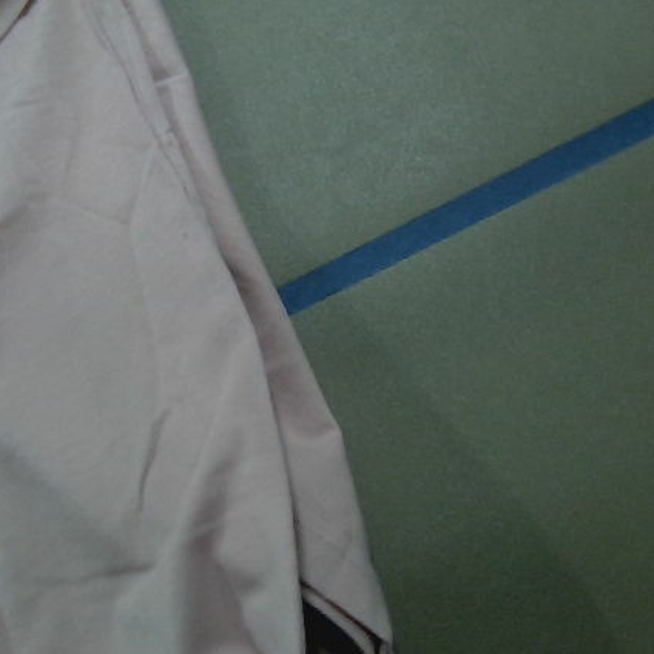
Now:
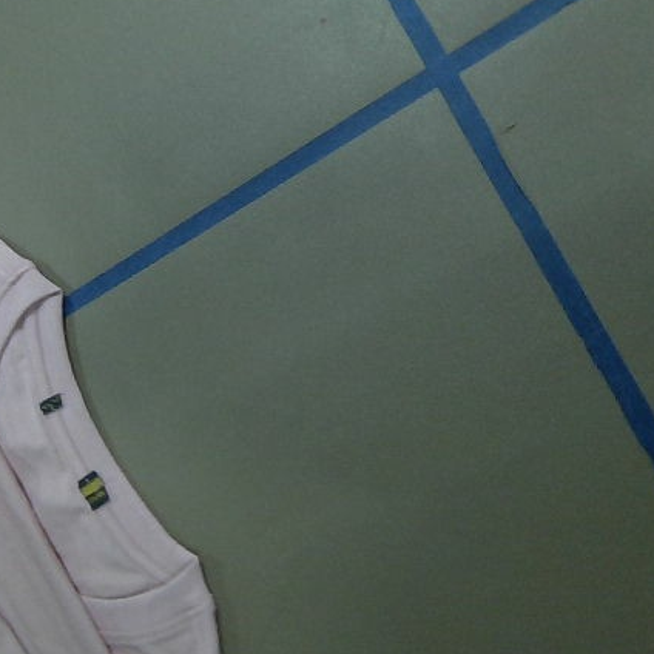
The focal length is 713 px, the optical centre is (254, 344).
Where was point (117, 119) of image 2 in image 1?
[215, 116]
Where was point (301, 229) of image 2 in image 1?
[532, 284]
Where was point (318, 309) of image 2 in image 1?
[570, 417]
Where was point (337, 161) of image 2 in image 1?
[589, 184]
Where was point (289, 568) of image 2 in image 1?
out of view
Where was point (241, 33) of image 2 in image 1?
[420, 8]
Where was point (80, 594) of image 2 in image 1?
out of view
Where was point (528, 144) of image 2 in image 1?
out of view
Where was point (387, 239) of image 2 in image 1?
out of view
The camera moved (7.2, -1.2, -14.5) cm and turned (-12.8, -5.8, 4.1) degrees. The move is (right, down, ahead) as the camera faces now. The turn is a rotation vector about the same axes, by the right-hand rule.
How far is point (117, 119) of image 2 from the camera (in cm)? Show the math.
In image 1: (215, 116)
Lens distortion: small
With the camera's turn undone = (215, 116) rotated by (12.8, 5.8, -4.1) degrees = (263, -75)
Shift in y = -75 - 119 = -194 px
Pixels from centre = -75 - 344 = -419 px
Depth = (focal length * move down - pixels from centre * move ahead) / shift = (713 * (-1.2) - (-419) * (-14.5)) / (-194) = (-855.6 - 6075.5) / (-194) = -6931.1 / (-194) = 35.7 cm
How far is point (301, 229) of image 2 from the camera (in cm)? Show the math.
In image 1: (532, 284)
Lens distortion: small
With the camera's turn undone = (532, 284) rotated by (12.8, 5.8, -4.1) degrees = (624, 86)
Shift in x = 624 - 301 = 323 px
Pixels from centre = 624 - 254 = 370 px
Depth = (focal length * move right - pixels from centre * move ahead) / shift = (713 * 7.2 - 370 * (-14.5)) / 323 = (5133.6 - (-5365)) / 323 = 10498.6 / 323 = 32.5 cm
